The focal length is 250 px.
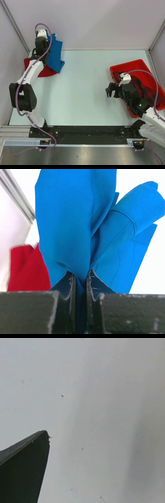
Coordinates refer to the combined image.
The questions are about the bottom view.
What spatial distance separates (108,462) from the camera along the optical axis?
0.317 m

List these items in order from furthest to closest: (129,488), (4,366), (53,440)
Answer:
(4,366) > (53,440) > (129,488)

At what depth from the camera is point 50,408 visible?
36.2cm

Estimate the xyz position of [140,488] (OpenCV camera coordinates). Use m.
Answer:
(0.069, 0.082, 0.297)

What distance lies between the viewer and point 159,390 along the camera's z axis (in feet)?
1.023

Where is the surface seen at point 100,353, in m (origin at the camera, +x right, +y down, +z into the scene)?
(0.025, -0.096, 0.353)

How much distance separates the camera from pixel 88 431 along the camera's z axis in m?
0.335

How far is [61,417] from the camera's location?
13.90 inches

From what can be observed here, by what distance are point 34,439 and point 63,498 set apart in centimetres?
21.4

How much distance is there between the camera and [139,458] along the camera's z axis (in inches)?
11.98

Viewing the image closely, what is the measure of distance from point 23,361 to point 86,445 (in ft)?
0.551

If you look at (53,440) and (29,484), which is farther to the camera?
(53,440)

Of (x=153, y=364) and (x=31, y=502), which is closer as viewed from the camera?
(x=31, y=502)

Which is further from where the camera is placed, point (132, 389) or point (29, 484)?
point (132, 389)

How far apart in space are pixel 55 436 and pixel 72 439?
0.024 meters

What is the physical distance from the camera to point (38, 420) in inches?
14.36

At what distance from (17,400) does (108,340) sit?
159mm

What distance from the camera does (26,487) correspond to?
0.123 m

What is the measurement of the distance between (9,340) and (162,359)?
246 millimetres

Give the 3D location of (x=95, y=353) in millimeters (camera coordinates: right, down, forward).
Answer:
(17, -96, 356)

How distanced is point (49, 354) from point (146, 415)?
0.573 feet

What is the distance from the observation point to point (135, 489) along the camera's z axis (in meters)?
0.299

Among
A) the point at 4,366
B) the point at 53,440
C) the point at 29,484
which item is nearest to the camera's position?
the point at 29,484
